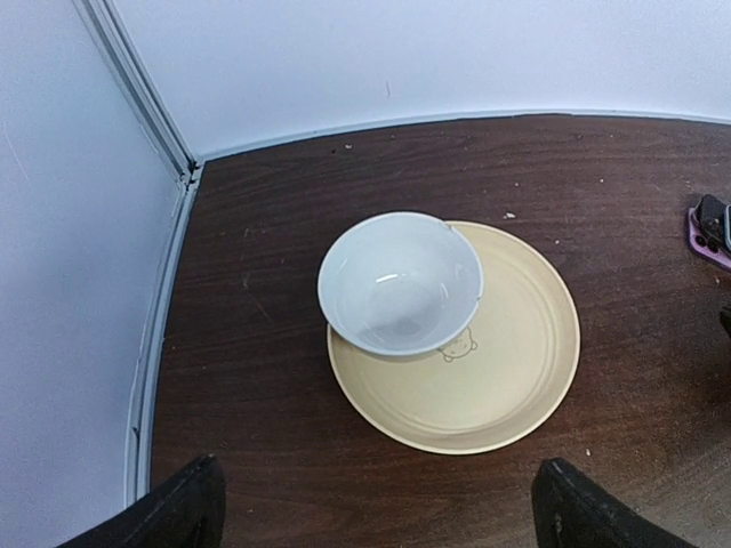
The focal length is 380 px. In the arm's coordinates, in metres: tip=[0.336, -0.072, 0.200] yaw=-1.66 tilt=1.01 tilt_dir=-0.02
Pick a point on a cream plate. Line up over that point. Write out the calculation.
Cream plate: pixel (478, 394)
Going straight down, the gripper lands at: (405, 499)
Error right in the picture: about 0.057 m
Error up in the picture: about 0.077 m
Picture right, in the arm's axes = (cos(yaw), sin(yaw)) = (cos(-1.66), sin(-1.66)) = (-0.089, -0.996)
Picture up, in the arm's axes = (-sin(yaw), cos(yaw)) = (0.996, -0.089)
Move = error right * picture right + error up * picture up = 0.057 * (-0.089, -0.996) + 0.077 * (0.996, -0.089) = (0.072, -0.064) m
Target = tip + move = (0.336, -0.072) + (0.072, -0.064) = (0.408, -0.136) m
Distance to move = sqrt(0.072^2 + (-0.064)^2) = 0.096 m
Lined up to begin with (within 0.02 m)? 0.096 >= 0.02, so no
